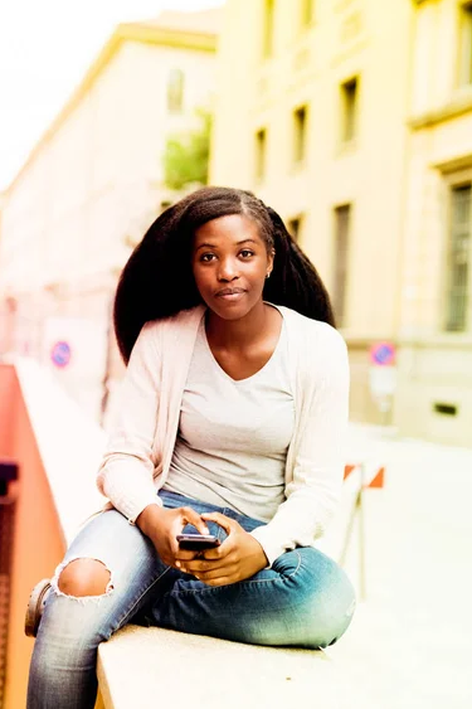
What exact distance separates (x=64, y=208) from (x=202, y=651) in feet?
122

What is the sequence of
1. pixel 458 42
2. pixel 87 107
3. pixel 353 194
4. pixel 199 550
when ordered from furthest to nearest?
1. pixel 87 107
2. pixel 353 194
3. pixel 458 42
4. pixel 199 550

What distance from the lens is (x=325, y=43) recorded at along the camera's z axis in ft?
50.6

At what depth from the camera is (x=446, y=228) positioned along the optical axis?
1240 centimetres

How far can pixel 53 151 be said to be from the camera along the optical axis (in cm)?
4056

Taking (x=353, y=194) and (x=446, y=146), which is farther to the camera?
(x=353, y=194)

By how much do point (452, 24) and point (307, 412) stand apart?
39.1 ft

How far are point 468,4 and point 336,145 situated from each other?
140 inches

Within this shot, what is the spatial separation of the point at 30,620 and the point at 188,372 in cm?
53

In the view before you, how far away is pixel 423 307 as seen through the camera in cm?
1254

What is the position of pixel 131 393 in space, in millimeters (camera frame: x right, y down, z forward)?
(-200, 75, 1721)

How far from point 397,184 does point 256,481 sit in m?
12.1

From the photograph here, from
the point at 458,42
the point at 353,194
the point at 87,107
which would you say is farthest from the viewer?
the point at 87,107

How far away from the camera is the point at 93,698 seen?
57.1 inches

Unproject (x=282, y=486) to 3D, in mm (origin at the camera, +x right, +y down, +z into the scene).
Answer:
(90, 254, 1723)

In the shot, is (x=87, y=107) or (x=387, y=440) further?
(x=87, y=107)

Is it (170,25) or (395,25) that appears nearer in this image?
(395,25)

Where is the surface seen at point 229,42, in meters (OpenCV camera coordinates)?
(-0.14, -6.85, 19.67)

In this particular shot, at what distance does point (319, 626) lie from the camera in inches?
60.6

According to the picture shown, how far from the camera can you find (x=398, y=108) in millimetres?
13418

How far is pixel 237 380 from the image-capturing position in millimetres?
1689

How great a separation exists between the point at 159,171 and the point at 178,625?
2702cm

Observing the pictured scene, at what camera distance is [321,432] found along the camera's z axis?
1643mm
